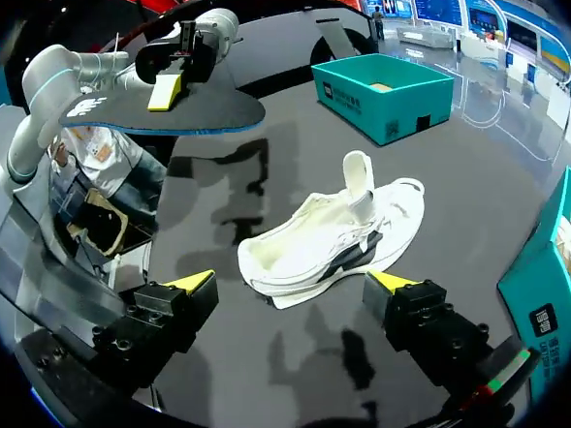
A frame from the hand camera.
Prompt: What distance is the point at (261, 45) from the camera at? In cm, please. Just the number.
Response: 178.4

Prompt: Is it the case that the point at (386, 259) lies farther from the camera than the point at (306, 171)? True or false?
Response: false

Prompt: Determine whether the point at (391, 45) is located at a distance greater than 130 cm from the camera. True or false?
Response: true

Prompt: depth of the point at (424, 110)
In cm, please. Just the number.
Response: 37.8

